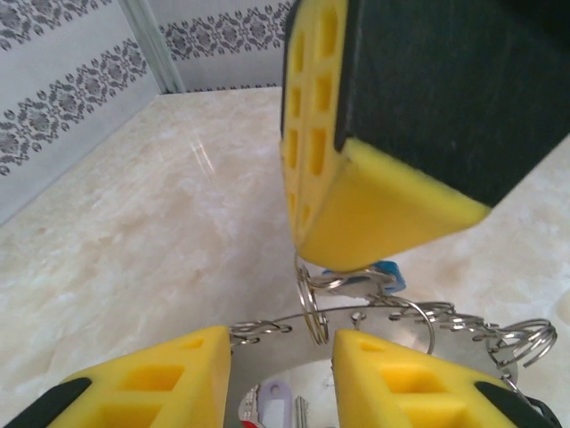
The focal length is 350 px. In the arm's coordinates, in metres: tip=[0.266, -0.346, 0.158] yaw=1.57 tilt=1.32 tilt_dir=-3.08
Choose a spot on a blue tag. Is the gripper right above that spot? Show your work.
Blue tag: at (388, 269)
Spot straight below the gripper: below the picture
Gap right in the picture ≈ 0.032 m
Gap up in the picture ≈ 0.017 m
Picture right, in the arm's axes = (cos(yaw), sin(yaw)) = (cos(1.57), sin(1.57)) = (0.001, 1.000)
Picture up, in the arm's axes = (-sin(yaw), cos(yaw)) = (-1.000, 0.001)
Move = gap right × picture right + gap up × picture up = 0.032 × (0.001, 1.000) + 0.017 × (-1.000, 0.001) = (-0.017, 0.032) m
Target = tip + move = (0.266, -0.346) + (-0.017, 0.032) = (0.249, -0.314) m
Distance to move = √((-0.017)² + 0.032²) = 0.036 m
Lined up (within 0.02 m)? 0.036 ≥ 0.02, so no
